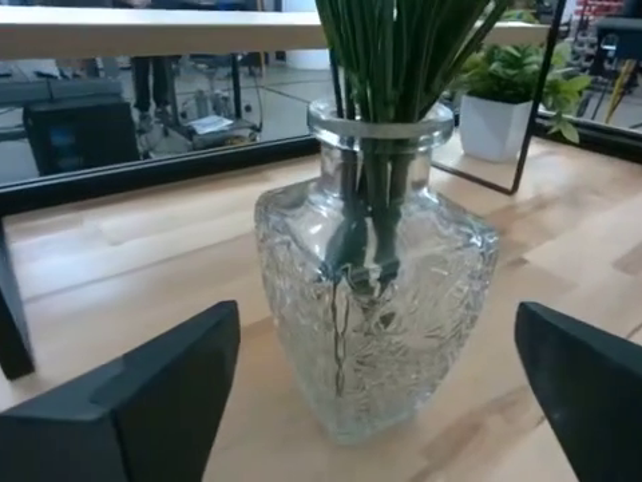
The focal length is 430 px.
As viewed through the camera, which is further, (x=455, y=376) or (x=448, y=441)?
(x=455, y=376)

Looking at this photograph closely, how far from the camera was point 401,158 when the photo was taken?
0.405ft

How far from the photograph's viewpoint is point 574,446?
0.082 metres

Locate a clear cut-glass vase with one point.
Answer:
[369,334]

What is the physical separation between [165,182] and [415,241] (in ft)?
1.119

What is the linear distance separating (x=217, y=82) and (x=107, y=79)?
1.208 metres

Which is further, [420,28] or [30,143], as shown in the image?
[30,143]

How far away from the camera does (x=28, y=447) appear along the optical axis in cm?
4.5

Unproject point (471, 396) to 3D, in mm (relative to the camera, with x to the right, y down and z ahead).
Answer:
(69, 72, 195)

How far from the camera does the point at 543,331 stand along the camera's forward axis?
9.2cm

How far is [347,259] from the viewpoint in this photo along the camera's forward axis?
12.5cm

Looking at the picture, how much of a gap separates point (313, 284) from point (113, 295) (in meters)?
0.180

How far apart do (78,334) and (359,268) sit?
181mm

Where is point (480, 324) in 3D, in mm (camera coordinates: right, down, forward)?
(91, 47, 241)

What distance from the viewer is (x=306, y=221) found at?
0.457ft

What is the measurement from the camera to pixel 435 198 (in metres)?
0.138

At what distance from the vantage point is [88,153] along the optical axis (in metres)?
2.412

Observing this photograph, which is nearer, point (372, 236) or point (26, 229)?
point (372, 236)
